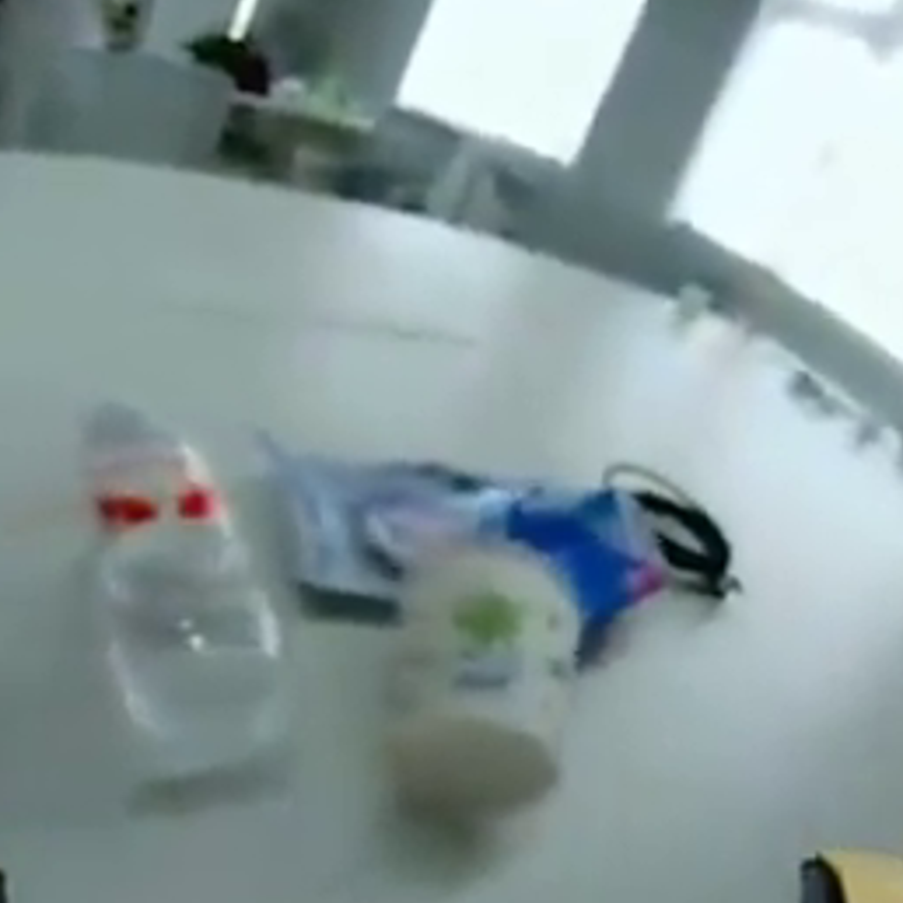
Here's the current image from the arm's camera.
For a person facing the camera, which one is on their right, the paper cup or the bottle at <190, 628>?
the bottle
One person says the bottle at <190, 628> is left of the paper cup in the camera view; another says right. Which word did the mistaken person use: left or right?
right
